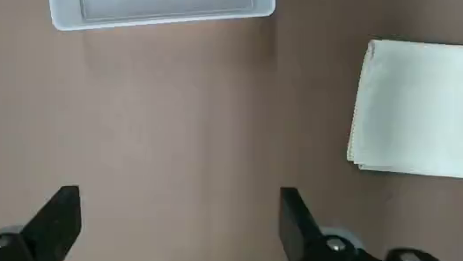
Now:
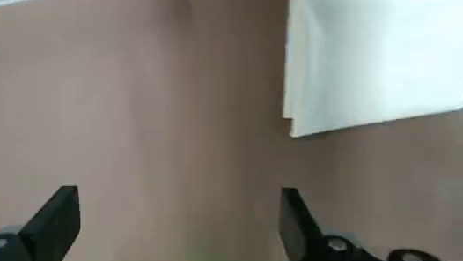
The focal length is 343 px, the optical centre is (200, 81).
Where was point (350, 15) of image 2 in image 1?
[413, 73]
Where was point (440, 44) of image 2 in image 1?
out of view
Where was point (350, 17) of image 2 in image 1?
[413, 75]
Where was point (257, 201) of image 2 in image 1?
hidden
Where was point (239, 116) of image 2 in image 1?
[304, 148]
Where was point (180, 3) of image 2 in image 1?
[268, 44]
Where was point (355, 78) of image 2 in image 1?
[413, 130]
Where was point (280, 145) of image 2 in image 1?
[337, 182]
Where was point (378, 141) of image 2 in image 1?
[432, 196]
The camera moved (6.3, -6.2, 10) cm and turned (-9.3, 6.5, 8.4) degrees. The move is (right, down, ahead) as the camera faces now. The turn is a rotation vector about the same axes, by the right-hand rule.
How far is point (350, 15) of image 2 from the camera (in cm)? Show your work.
Match in image 1: (413, 73)
Lens distortion: small
Without the rotation = (413, 73) rotated by (9.3, -6.5, -8.4) degrees = (359, -8)
Disparity in y = -8 - 15 = -23 px
Pixels from centre = -8 - 81 = -89 px
Depth = (focal length * move down - pixels from centre * move ahead) / disparity = (343 * (-6.2) - (-89) * 10) / (-23) = (-2126.6 - (-890)) / (-23) = -1236.6 / (-23) = 53.8 cm
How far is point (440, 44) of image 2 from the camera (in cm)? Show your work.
Match in image 1: out of view, so can't triangulate
Depth ≈ 58.3 cm
